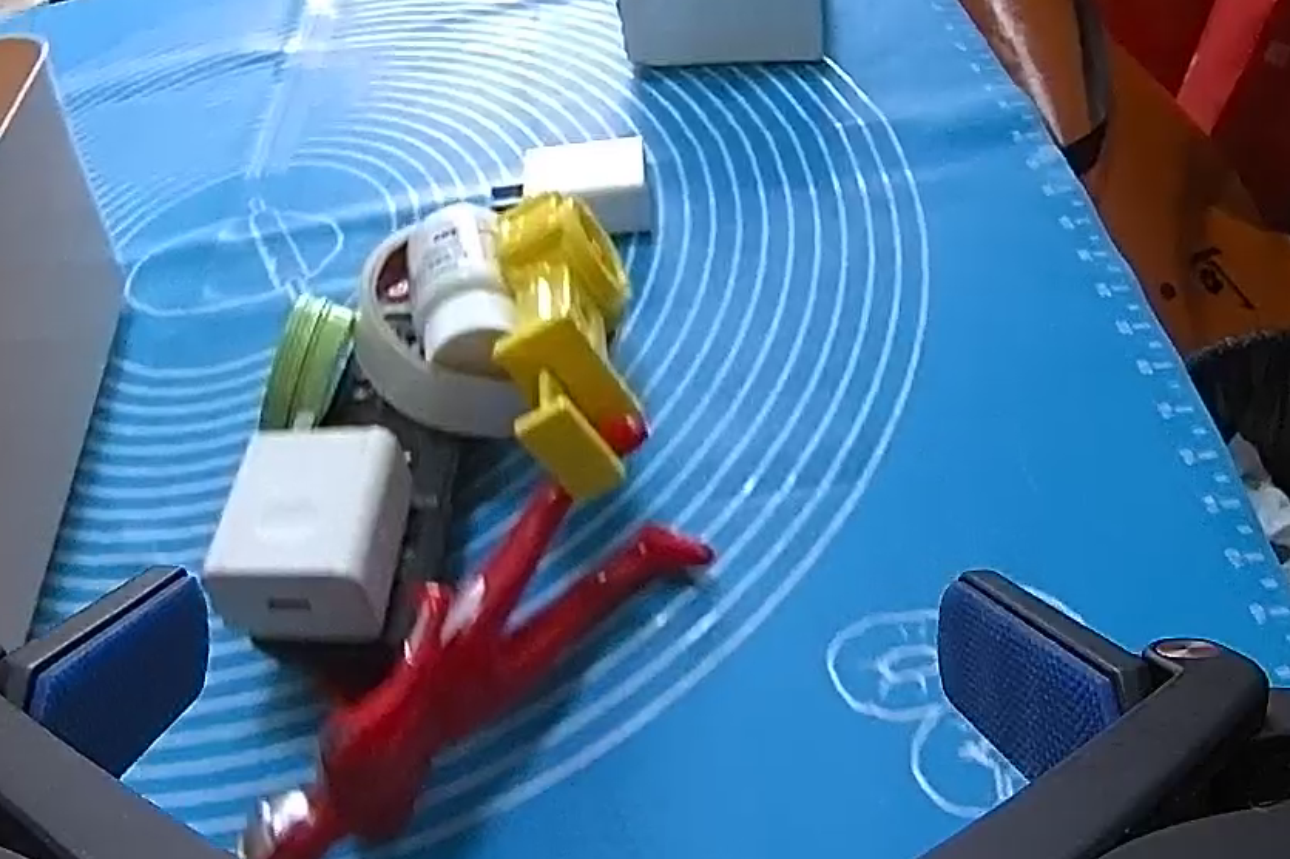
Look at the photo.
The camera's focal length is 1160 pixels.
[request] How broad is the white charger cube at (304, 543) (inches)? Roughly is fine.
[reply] 2 in.
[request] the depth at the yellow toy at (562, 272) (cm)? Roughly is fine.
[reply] 34 cm.
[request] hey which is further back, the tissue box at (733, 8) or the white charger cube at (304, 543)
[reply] The tissue box.
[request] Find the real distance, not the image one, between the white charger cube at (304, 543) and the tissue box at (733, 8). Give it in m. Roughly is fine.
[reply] 0.32 m.
